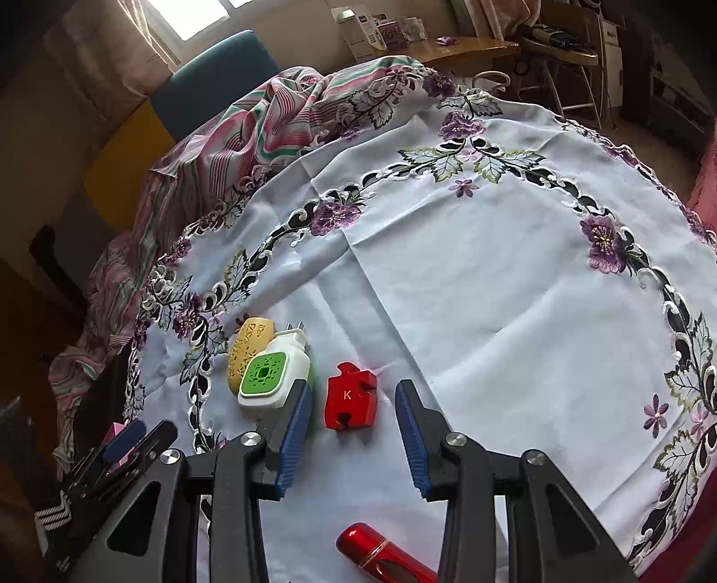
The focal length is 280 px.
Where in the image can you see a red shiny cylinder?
(385, 558)

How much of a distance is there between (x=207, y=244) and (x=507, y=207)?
41.7cm

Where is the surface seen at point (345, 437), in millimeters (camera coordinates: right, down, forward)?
(-5, 87, 181)

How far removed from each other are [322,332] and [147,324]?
0.346 meters

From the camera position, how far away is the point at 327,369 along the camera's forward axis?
0.212 metres

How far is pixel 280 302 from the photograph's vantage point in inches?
10.41

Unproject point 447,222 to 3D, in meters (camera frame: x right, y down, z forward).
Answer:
(0.086, -0.083, 0.230)

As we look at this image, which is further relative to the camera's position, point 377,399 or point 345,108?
point 345,108

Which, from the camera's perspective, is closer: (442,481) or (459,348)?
(442,481)

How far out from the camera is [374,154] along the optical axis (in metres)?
0.308

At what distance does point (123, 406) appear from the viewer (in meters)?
0.318

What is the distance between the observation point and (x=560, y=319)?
15.4 centimetres

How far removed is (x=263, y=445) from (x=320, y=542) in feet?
0.461

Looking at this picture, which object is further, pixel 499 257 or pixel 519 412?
pixel 499 257

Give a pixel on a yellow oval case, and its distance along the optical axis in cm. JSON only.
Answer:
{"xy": [249, 347], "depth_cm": 22.4}

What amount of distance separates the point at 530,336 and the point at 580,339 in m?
0.040

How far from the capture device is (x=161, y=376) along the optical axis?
0.296m

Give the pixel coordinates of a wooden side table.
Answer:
[474, 45]

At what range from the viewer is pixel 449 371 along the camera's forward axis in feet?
0.567

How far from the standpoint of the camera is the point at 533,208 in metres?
0.198
